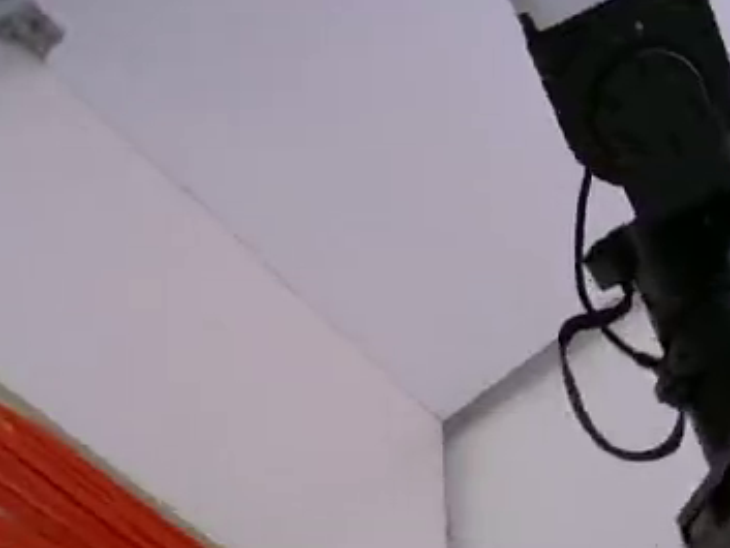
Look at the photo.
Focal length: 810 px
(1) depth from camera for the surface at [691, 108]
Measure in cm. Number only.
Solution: 26.2
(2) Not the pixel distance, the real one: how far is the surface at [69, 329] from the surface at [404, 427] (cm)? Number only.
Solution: 44.2
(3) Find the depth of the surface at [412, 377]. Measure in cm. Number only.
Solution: 100.2
